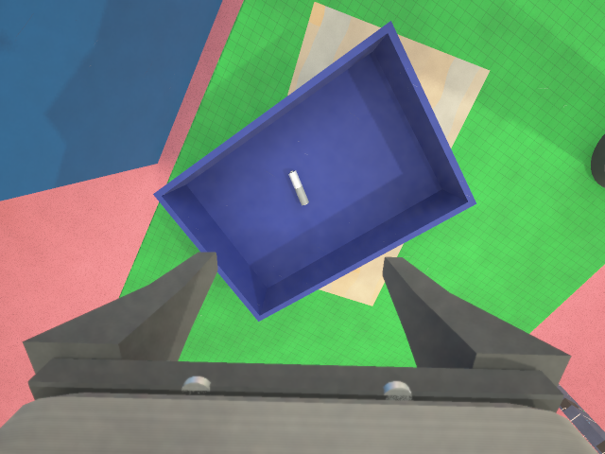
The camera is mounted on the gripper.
front-most of pixel (181, 45), the bin at (344, 170): The bin at (344, 170)
pixel (332, 174) camera depth: 35.5 cm
more remote of the battery at (298, 187) and pixel (12, 293): Pixel (12, 293)
depth of pixel (43, 311): 142.4 cm
pixel (227, 167)/pixel (83, 15) closer to camera: Pixel (227, 167)
pixel (556, 52) camera distance: 30.7 cm
